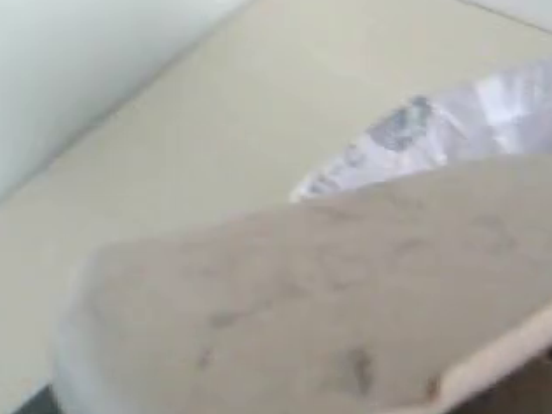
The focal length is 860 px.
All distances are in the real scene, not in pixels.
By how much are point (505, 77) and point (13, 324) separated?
1.733ft

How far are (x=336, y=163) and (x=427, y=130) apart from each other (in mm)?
42

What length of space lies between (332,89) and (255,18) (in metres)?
0.18

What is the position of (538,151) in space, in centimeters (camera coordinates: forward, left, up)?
(37.4, -11.7, 2.5)

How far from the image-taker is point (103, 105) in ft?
2.95

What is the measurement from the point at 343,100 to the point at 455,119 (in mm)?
415

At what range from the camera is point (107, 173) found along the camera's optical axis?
0.85 meters

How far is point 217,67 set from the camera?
89.7cm

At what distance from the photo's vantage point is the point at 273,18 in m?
0.91

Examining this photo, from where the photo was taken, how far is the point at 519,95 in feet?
1.17

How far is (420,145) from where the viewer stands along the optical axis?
1.219 ft

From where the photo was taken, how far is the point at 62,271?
776mm

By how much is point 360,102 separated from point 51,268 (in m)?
0.31

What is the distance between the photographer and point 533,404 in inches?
3.22

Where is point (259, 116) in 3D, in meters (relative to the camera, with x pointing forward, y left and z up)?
(0.813, 0.016, 0.086)

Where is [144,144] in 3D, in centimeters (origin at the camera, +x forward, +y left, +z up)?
(85.6, 12.8, 6.2)

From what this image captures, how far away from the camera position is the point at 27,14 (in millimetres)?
806

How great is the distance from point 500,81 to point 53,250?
537 mm
